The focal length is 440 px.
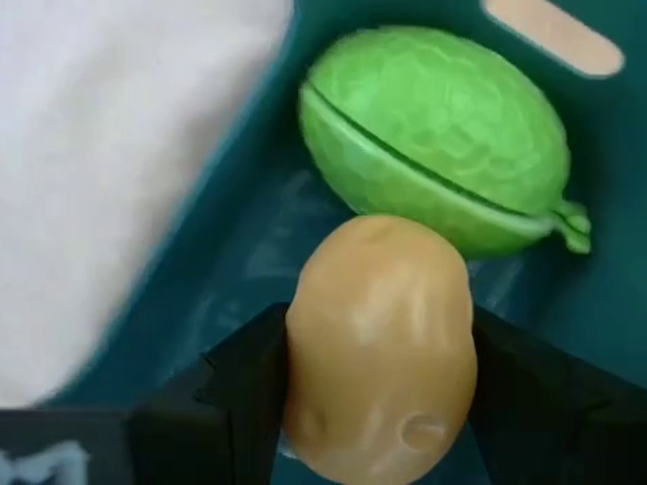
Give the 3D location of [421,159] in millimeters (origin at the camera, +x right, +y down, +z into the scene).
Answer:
(20, -17, 89)

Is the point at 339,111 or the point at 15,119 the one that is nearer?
the point at 339,111

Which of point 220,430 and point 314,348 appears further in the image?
point 314,348

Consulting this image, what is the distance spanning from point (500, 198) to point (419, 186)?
0.019 metres

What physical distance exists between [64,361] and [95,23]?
0.314ft

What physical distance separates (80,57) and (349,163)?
8.7 cm

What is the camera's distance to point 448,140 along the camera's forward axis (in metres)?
0.088

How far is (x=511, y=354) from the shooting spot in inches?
2.92

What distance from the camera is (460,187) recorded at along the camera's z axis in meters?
0.093

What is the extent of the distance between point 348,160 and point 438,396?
50 millimetres

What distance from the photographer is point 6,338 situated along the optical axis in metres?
0.122

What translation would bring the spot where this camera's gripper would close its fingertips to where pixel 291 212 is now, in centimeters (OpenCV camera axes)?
(-2.1, -2.8, 2.4)

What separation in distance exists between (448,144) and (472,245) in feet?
0.087

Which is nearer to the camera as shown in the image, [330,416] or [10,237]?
[330,416]

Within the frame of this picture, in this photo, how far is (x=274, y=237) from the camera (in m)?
0.133

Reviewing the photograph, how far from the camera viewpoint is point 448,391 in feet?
0.250

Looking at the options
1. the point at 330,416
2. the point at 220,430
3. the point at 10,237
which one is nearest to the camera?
the point at 220,430

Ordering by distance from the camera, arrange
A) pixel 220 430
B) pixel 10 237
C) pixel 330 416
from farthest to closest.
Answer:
pixel 10 237, pixel 330 416, pixel 220 430

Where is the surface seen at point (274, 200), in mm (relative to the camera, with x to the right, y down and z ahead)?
(-15, -13, 132)

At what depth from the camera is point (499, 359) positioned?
78 millimetres

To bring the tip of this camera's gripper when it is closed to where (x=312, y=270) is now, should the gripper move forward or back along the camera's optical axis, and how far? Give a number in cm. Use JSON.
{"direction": "back", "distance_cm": 2.4}

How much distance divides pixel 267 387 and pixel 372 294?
2.5 centimetres

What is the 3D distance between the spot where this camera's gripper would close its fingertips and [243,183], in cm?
5.1

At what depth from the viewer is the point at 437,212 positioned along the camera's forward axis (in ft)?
0.319

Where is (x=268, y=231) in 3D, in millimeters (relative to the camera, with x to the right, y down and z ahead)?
(-16, -3, 133)

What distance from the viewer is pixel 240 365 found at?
7.0 centimetres

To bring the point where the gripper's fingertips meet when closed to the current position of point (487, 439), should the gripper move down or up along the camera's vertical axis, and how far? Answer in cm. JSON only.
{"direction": "down", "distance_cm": 1.9}
